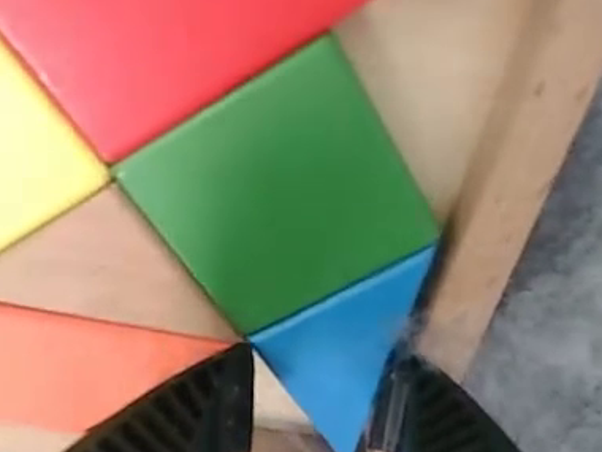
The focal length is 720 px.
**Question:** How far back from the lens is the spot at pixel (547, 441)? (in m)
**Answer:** 0.134 metres

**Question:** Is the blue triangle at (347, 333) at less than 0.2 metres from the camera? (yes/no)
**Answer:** yes

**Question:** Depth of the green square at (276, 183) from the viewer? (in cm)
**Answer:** 11.3 centimetres

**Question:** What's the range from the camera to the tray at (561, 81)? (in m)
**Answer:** 0.102 metres

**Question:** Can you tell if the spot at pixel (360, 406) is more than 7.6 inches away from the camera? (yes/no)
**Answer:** no

